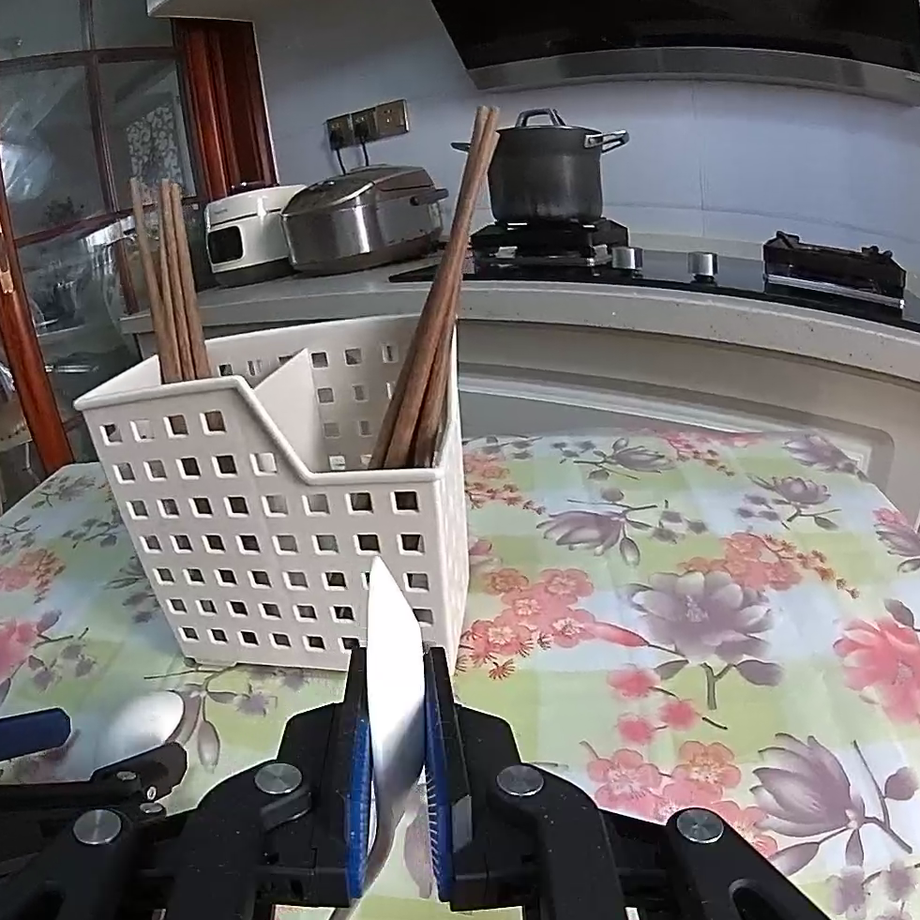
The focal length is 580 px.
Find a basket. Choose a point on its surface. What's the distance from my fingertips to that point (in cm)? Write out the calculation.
Where the fingertips would meet: pixel (399, 686), depth ≈ 12.9 cm
Basket: pixel (257, 519), depth ≈ 22.2 cm
Forward = object depth − fingertip depth = 22.2 − 12.9 = 9.3 cm
Right of the fingertips ≈ -5.4 cm
Down from the fingertips ≈ -4.0 cm
Straight-line distance = √(forward² + right² + down²) = √(9.3² + (-5.4)² + (-4.0)²) = 11.5 cm
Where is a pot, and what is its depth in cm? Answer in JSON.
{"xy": [543, 172], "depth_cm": 72.8}
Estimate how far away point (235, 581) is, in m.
0.246
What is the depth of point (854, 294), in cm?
52.2
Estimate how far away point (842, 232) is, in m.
0.717
